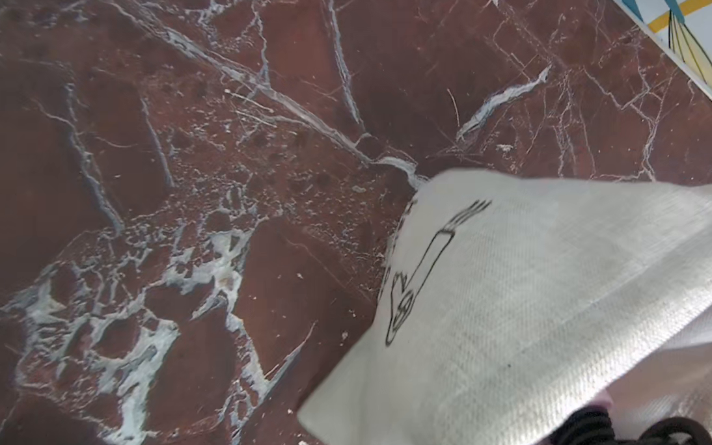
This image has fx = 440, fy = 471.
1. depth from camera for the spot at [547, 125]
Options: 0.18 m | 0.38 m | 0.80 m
0.38 m
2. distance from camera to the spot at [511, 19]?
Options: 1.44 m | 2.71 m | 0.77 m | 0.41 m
0.41 m
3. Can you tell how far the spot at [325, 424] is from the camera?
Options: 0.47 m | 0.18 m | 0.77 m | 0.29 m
0.29 m
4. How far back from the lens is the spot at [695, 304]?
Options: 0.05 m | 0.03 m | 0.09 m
0.09 m
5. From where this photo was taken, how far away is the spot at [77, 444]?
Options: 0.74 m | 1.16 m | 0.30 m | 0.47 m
0.30 m
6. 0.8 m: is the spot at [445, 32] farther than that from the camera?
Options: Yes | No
No
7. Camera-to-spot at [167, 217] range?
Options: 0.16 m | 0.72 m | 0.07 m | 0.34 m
0.34 m
